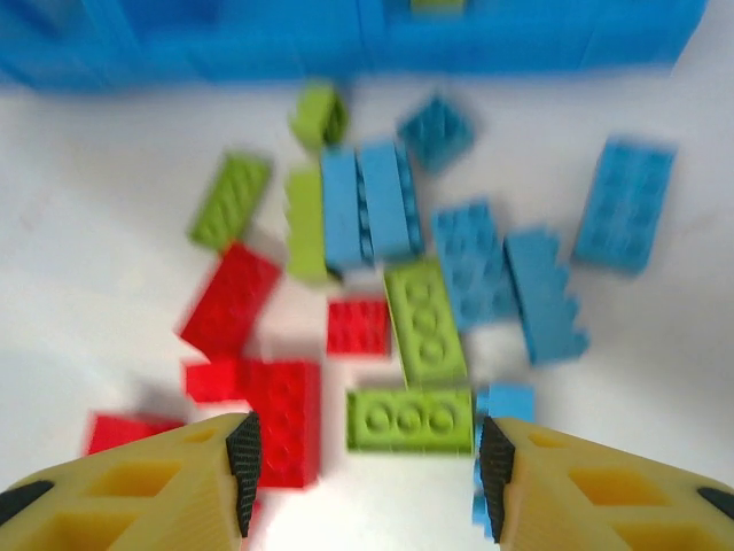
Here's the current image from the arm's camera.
Which sideways nudge to the green brick at (424, 421) is the risky one with the light blue lego at (625, 201) nearby, left or right from the camera's view?
[A] right
[B] left
[A] right
If the blue brick at (475, 269) and the light blue lego at (625, 201) swapped places, which one would move rightward in the picture, the light blue lego at (625, 201) or the blue brick at (475, 269)?
[A] the light blue lego
[B] the blue brick
[B] the blue brick
